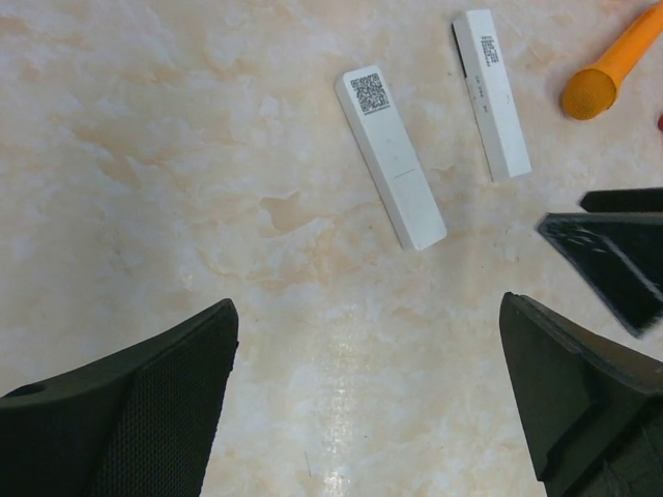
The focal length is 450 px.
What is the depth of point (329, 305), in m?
0.346
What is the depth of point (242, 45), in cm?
32.7
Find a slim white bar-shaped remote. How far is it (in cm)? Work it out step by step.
Position in the image: (363, 90)
Opposite edges: (354, 71), (427, 247)
Apparent span = √((427 − 354)² + (247 − 71)²) = 191 px
Actual span ≈ 15.0 cm
Depth = focal length × actual span ÷ apparent span = 450 × 15.0 ÷ 191 = 35.3 cm
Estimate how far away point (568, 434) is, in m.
0.102
